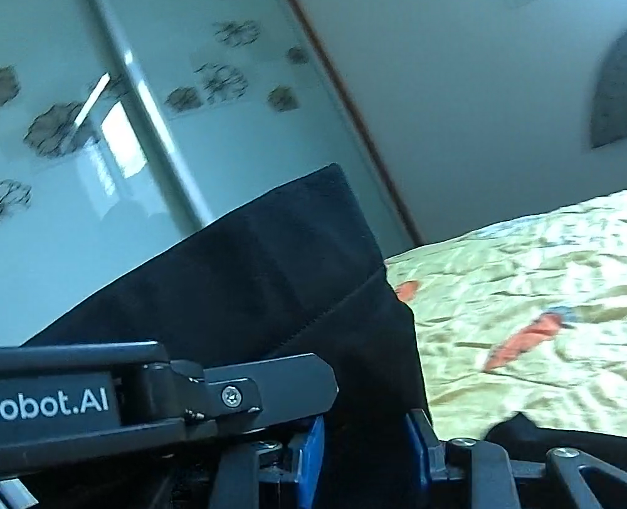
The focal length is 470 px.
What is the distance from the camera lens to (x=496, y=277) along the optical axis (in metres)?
0.548

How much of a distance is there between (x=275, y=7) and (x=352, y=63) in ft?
1.203

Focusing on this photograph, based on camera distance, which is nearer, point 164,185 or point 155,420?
point 155,420

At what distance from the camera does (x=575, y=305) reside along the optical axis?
1.245ft

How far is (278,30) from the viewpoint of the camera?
1.549 metres

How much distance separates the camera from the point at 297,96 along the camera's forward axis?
4.969 ft

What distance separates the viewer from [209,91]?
125.9 centimetres

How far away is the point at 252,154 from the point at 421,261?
70.4cm

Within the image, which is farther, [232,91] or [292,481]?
[232,91]

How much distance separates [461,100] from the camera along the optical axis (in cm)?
144.2

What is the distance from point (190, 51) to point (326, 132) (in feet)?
1.778

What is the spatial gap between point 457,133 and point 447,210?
11.17 inches

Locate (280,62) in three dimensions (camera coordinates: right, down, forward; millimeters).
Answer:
(-122, -654, 1504)

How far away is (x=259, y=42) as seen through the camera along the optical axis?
1463 mm

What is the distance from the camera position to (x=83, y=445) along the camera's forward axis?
61mm

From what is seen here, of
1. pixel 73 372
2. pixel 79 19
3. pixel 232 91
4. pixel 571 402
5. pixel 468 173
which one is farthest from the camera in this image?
pixel 468 173

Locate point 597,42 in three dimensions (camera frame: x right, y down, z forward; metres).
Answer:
(0.802, -0.657, 1.096)

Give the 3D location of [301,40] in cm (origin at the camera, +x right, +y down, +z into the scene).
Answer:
(-6.1, -79.9, 162.5)

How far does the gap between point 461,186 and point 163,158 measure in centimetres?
98.3

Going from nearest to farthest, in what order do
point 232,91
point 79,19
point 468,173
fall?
1. point 79,19
2. point 232,91
3. point 468,173

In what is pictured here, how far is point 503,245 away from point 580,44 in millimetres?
925

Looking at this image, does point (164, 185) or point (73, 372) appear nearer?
point (73, 372)

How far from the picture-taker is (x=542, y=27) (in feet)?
3.894
